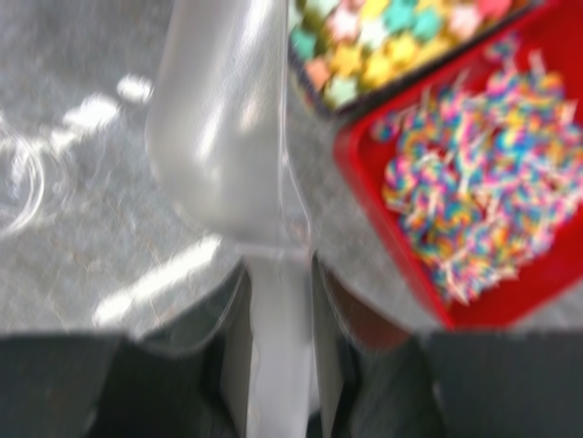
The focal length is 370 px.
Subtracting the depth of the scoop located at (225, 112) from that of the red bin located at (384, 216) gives 11.2 cm.
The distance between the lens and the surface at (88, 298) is 29.3 cm.
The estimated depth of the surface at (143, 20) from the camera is 26.2 cm.
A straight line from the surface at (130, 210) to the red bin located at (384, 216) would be 19.1 cm long.
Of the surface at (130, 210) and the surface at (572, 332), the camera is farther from the surface at (130, 210).
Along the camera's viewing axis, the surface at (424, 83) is 23.4 cm out.
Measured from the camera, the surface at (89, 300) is 29.4 cm away.
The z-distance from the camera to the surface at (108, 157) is 27.6 cm.
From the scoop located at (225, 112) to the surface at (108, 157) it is 18.2 cm.
